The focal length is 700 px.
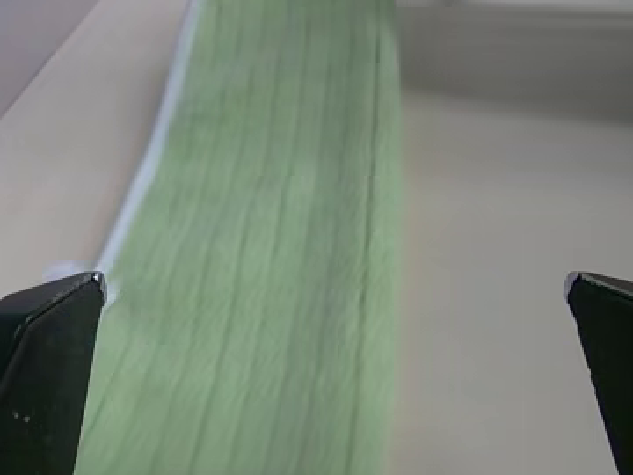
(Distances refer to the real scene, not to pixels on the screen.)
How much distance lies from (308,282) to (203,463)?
0.079 metres

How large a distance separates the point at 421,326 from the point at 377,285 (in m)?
0.023

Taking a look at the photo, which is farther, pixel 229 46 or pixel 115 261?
pixel 229 46

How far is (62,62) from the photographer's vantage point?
40.8 centimetres

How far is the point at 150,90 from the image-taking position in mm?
367

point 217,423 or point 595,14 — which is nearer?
point 217,423

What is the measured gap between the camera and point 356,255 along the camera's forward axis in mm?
270

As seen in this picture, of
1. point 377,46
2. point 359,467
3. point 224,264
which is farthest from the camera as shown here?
point 377,46

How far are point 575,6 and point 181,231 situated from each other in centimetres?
24.3

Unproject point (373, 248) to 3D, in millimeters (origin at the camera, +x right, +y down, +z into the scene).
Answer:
(22, 5, 271)

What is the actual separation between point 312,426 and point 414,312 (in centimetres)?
5.7

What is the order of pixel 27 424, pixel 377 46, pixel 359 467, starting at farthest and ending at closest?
pixel 377 46 → pixel 359 467 → pixel 27 424

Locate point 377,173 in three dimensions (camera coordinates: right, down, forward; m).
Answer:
(0.025, -0.027, 0.299)

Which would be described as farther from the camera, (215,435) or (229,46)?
(229,46)

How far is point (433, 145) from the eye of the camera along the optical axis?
31.1 cm

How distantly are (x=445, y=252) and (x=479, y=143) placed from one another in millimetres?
65

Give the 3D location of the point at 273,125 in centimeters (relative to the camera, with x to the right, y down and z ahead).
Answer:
(-2.0, -5.2, 32.6)

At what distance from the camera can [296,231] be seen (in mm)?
281

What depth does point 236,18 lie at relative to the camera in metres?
0.390

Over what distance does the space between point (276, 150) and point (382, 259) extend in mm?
80

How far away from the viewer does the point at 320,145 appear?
31.5 centimetres

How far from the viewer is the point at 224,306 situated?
0.258m

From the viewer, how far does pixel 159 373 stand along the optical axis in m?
0.240
